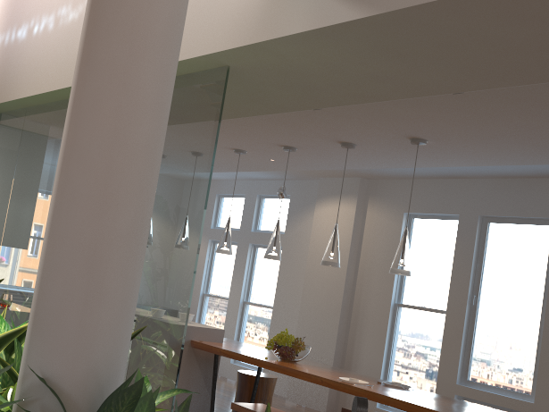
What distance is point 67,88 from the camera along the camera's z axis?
4649 mm

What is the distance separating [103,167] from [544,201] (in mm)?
5926

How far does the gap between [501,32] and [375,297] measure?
20.9 feet

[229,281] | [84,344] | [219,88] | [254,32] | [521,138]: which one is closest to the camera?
[84,344]

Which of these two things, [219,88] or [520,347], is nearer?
[219,88]

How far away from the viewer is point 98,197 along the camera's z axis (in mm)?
2384

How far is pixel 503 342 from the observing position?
7632 millimetres

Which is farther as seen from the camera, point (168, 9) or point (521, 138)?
point (521, 138)

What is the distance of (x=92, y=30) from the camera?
2.47m

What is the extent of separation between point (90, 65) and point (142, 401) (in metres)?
1.11

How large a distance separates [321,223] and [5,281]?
4.98m

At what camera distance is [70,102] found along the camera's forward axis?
2.51m

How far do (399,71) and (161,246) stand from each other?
137cm

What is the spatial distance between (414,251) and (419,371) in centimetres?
128

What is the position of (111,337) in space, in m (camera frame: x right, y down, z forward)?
(-0.50, 0.40, 2.40)

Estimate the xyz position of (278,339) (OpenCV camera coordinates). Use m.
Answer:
(0.03, 1.12, 6.66)

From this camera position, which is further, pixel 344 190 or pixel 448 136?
pixel 344 190

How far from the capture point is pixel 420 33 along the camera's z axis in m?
2.82

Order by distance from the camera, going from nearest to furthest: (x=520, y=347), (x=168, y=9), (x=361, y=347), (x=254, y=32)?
1. (x=168, y=9)
2. (x=254, y=32)
3. (x=520, y=347)
4. (x=361, y=347)

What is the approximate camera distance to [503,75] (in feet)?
10.4

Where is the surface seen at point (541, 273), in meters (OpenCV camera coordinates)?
(2.47, 0.63, 7.46)

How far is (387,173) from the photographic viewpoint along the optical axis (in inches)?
341

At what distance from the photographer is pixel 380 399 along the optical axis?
5.44 metres
